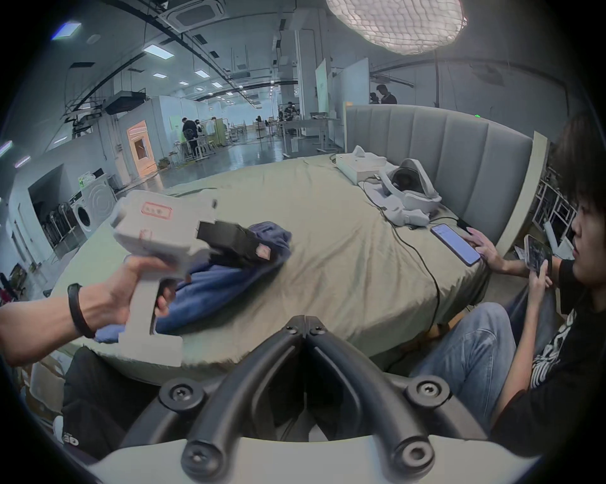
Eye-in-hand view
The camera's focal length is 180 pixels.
- At what distance from the camera does the spot at pixel (211,250) appear? A rough figure will do.
- Estimated at 19 cm.
- Which of the spot at pixel (321,227) or the spot at pixel (241,102) is the shorter distance from the camera?
- It's the spot at pixel (321,227).
- quick check: the spot at pixel (323,247) or the spot at pixel (162,252) closer to cam?
- The spot at pixel (162,252) is nearer.
- The spot at pixel (225,168) — depth? A rough figure will do.
- Around 324 cm.
- How far does the camera sit from the spot at pixel (339,144)? A rough figure will do.
- It's roughly 364 cm from the lens.
